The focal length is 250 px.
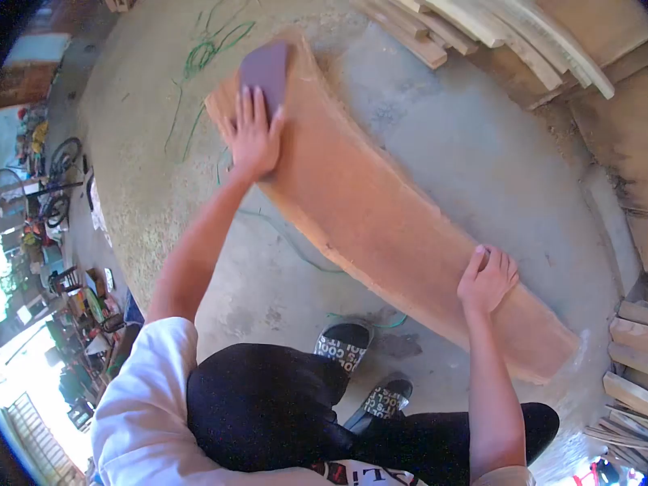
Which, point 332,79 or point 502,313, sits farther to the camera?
point 332,79

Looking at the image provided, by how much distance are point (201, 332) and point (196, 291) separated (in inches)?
19.73

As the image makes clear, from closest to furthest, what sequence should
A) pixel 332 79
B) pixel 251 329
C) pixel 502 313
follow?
pixel 502 313
pixel 332 79
pixel 251 329

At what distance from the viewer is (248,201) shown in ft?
1.809

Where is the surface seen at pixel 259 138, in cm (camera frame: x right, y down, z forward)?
(-11.0, -17.5, 38.3)

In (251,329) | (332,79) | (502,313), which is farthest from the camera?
(251,329)

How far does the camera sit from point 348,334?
0.532 metres

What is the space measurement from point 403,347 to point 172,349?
52.2 cm

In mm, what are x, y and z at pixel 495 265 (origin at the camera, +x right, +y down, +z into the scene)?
(293, 39, 353)

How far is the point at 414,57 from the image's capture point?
372 mm

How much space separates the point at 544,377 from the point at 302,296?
2.258 feet

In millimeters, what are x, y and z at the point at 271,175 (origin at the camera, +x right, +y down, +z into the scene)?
(-98, -123, 442)

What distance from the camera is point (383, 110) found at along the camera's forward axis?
0.420m

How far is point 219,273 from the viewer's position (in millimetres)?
628

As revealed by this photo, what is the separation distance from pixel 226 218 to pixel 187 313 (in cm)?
15.5

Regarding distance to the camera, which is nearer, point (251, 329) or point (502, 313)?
point (502, 313)

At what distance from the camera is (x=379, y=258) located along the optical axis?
0.423 metres

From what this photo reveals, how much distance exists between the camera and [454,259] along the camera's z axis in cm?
38.8

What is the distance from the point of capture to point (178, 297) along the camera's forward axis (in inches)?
11.73

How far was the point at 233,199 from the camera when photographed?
36.7cm

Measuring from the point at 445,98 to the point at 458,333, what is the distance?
47.0cm

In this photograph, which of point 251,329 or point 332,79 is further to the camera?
point 251,329

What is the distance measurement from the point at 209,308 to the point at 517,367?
84.7 centimetres
